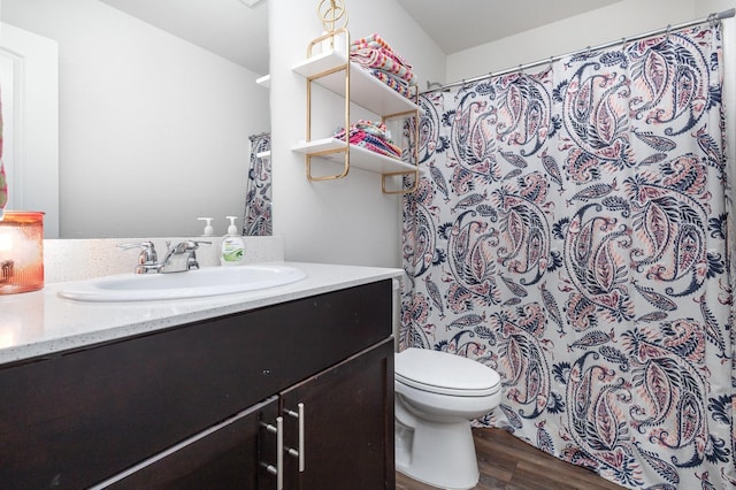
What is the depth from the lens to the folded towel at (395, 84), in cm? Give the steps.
Opposite edges: (372, 69), (415, 95)
Actual size across the view: about 22.5 cm
Apparent size = sqrt((415 - 372)^2 + (95 - 69)^2) = 50 px
Focal length: about 360 px
Distance from the camera = focal length * actual size / apparent size = 360 * 22.5 / 50 = 162.0 cm
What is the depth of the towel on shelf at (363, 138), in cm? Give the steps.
Opposite edges: (336, 133), (402, 154)
Actual size across the view: about 28.6 cm
Apparent size = sqrt((402 - 336)^2 + (154 - 133)^2) = 69 px
Distance from the camera = focal length * actual size / apparent size = 360 * 28.6 / 69 = 149.2 cm
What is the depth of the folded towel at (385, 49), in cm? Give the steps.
Opposite edges: (351, 48), (411, 66)
Actual size across the view: about 25.4 cm
Apparent size = sqrt((411 - 351)^2 + (66 - 48)^2) = 63 px
Distance from the camera = focal length * actual size / apparent size = 360 * 25.4 / 63 = 145.1 cm
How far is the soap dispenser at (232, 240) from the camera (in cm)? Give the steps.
Opposite edges: (232, 215), (232, 264)
Actual size across the view: about 15.5 cm
Apparent size = 264 - 215 = 49 px
Distance from the camera = focal length * actual size / apparent size = 360 * 15.5 / 49 = 113.9 cm
